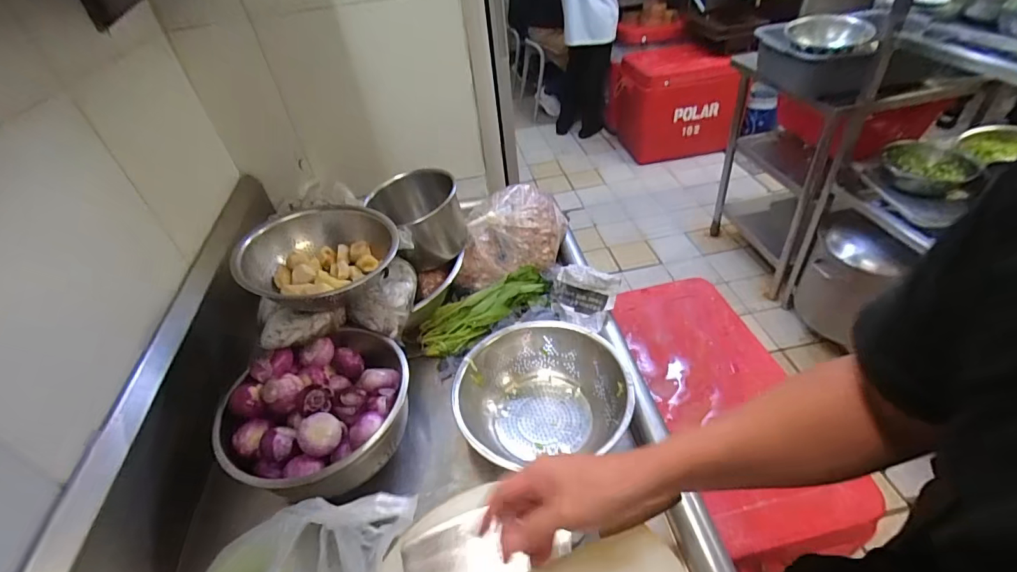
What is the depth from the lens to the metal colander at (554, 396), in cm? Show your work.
Edges: (450, 395), (634, 395)
Real size parallel to the image plane: about 27.4 cm
Size in pixels = 634 - 450 = 184 px
Focal length: about 470 px
Depth = focal length * real size / size in pixels = 470 * 27.4 / 184 = 70.0 cm
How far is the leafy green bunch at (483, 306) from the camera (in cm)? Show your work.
Edges: (420, 351), (540, 272)
Real size parallel to the image plane: about 27.0 cm
Size in pixels = sqrt((540 - 420)^2 + (351 - 272)^2) = 144 px
Depth = focal length * real size / size in pixels = 470 * 27.0 / 144 = 88.1 cm
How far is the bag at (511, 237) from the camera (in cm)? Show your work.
Edges: (467, 229), (566, 229)
Real size parallel to the image plane: about 20.5 cm
Size in pixels = 566 - 467 = 99 px
Depth = focal length * real size / size in pixels = 470 * 20.5 / 99 = 97.3 cm
